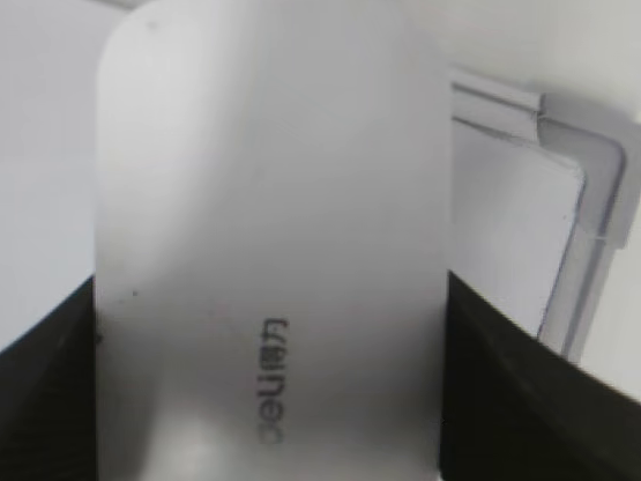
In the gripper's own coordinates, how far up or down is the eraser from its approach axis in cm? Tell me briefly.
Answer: Offset is 2.6 cm up.
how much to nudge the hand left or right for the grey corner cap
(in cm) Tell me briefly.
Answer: 13.5 cm to the right, roughly.
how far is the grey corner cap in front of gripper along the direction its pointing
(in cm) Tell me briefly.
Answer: Around 10.9 cm forward.
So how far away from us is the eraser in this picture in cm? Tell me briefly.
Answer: Roughly 9.4 cm.
